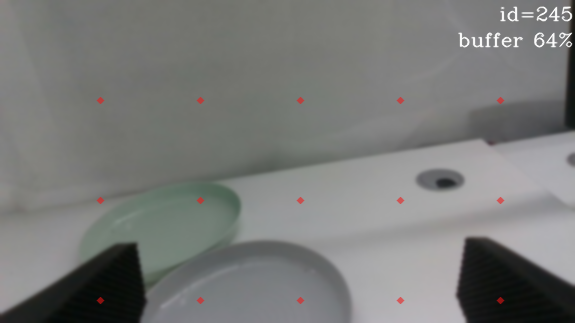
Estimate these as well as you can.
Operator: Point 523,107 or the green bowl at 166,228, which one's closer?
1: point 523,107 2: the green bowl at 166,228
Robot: 2
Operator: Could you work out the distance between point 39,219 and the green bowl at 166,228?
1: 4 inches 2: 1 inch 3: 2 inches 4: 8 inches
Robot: 4
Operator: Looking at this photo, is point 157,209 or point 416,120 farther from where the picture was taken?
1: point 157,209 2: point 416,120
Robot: 2
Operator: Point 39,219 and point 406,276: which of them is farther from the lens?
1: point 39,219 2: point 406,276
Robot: 1
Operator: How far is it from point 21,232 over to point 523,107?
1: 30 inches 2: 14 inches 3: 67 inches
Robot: 1
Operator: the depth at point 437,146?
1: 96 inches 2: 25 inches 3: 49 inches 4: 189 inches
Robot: 2
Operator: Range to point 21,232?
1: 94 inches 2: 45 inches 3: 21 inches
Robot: 3
